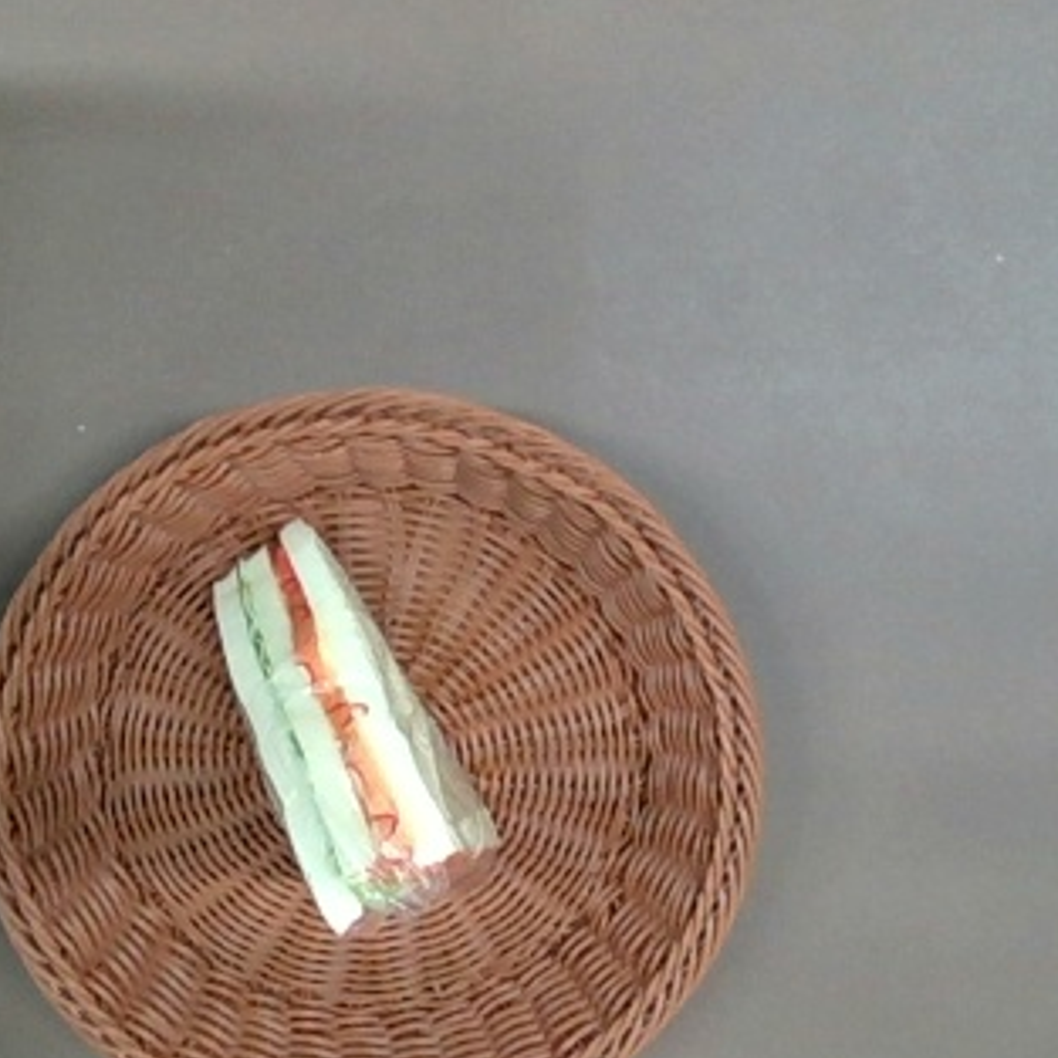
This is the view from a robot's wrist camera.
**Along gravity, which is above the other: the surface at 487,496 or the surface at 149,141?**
The surface at 487,496.

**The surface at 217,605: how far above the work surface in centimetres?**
Approx. 2.5 cm.

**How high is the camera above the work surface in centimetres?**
Approx. 53.0 cm.

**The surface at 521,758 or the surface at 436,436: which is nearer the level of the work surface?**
The surface at 521,758.

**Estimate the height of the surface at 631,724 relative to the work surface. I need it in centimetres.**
Approx. 1.6 cm.

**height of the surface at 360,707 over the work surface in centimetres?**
Approx. 9.6 cm.

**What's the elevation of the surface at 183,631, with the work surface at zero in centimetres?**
Approx. 1.7 cm.

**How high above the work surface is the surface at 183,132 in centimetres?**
Approx. 0.0 cm.

